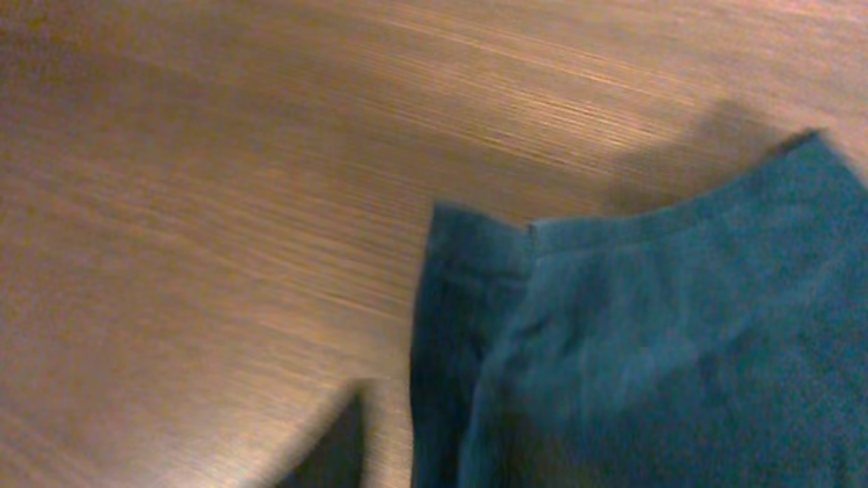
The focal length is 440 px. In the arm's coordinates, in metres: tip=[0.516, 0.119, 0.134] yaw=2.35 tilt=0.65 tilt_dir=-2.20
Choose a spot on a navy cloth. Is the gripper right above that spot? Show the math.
Navy cloth: at (640, 353)
Going straight down, the gripper lands at: (464, 359)
Error right in the picture ≈ 0.088 m
Error up in the picture ≈ 0.004 m
Picture right, in the arm's axes = (cos(yaw), sin(yaw)) = (cos(2.35), sin(2.35)) = (-0.703, 0.711)
Picture up, in the arm's axes = (-sin(yaw), cos(yaw)) = (-0.711, -0.703)
Move = error right · picture right + error up · picture up = 0.088 · (-0.703, 0.711) + 0.004 · (-0.711, -0.703) = (-0.065, 0.060) m
New position = tip + move = (0.516, 0.119) + (-0.065, 0.060) = (0.451, 0.179) m
Length of the move = √((-0.065)² + 0.060²) = 0.088 m
Lined up (within 0.02 m)? 0.088 ≥ 0.02, so no
